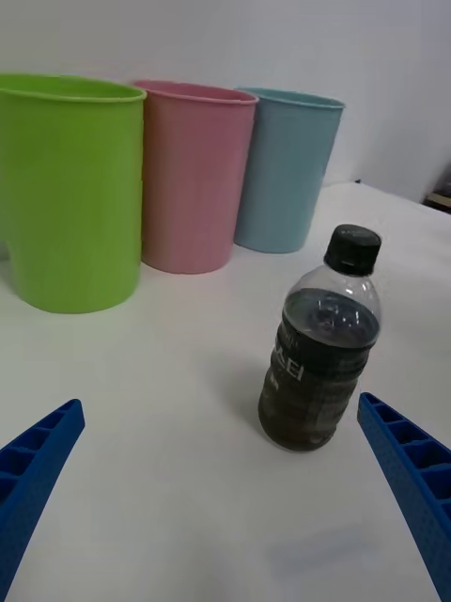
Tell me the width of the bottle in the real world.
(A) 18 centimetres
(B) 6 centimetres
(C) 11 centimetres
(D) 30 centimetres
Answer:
B
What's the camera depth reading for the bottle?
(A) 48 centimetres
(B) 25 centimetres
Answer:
B
